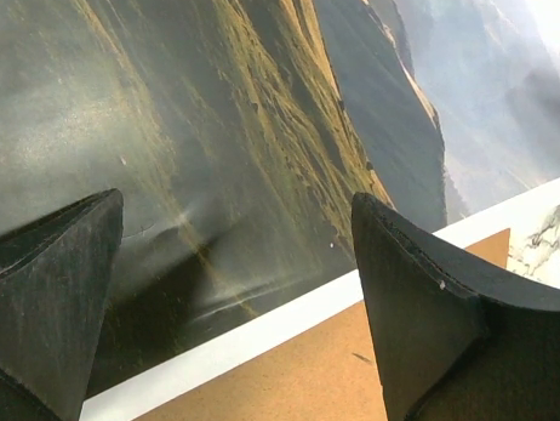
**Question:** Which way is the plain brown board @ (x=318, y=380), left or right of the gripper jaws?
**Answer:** Right

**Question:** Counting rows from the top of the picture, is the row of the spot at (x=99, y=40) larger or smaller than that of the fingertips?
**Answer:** Smaller

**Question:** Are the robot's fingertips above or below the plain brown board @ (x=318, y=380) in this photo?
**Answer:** Above

